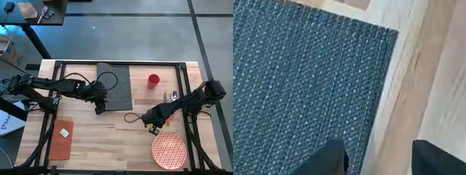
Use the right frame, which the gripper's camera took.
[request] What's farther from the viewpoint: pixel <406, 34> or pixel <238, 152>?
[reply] pixel <406, 34>
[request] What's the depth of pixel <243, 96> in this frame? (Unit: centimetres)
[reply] 31.2
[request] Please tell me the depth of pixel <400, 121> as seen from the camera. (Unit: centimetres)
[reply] 31.7
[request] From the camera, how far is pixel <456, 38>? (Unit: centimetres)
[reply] 35.1
